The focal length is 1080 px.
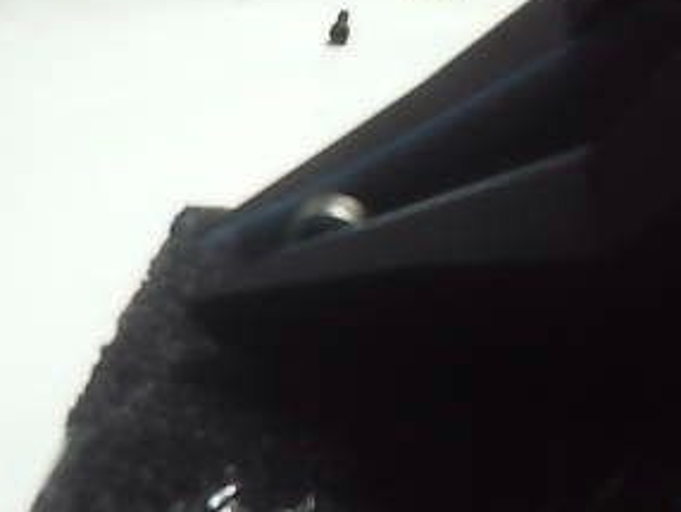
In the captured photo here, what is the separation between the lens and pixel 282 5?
0.296 meters

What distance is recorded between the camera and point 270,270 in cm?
12.9

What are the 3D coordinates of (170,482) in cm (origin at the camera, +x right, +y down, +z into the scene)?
(-2.0, 2.7, 12.5)

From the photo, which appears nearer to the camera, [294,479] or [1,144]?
[294,479]

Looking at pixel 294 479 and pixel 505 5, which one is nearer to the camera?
pixel 294 479

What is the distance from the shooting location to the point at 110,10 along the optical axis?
0.959 feet

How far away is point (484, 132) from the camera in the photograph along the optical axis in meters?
0.125

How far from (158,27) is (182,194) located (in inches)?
2.83

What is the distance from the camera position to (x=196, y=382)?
13.5cm

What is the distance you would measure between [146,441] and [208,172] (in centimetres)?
11.8

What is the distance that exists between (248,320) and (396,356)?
1.9cm

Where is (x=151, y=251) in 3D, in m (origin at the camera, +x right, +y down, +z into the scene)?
(-0.039, -0.001, 0.220)

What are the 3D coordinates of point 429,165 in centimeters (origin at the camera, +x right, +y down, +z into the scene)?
(1.0, -1.1, 12.9)

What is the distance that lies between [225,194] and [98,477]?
11.4cm

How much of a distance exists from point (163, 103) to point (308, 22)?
52 millimetres

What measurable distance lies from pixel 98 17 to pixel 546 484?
0.206 metres

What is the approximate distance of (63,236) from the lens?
0.223m

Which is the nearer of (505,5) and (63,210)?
(63,210)

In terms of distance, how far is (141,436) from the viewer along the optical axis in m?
0.130

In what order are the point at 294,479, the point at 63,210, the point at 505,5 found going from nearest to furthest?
the point at 294,479
the point at 63,210
the point at 505,5

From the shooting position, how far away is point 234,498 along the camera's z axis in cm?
12.5

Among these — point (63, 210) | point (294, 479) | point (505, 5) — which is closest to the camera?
point (294, 479)

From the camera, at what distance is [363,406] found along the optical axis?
5.22 inches
